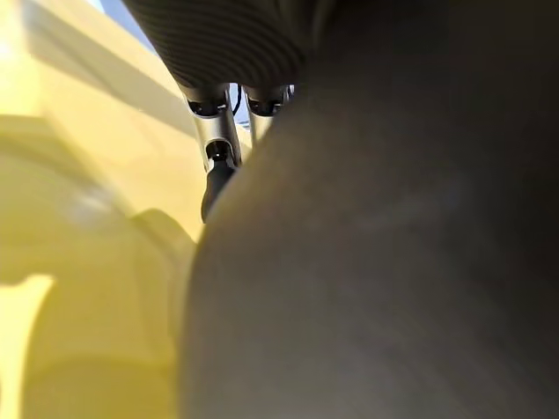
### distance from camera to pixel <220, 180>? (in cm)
13.2 centimeters.

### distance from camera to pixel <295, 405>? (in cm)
6.1 centimeters.

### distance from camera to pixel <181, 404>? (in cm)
10.2 centimeters.

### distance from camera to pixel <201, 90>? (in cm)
9.5 centimeters.

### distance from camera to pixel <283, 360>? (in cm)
6.5 centimeters.

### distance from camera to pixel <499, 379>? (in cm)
4.1 centimeters.

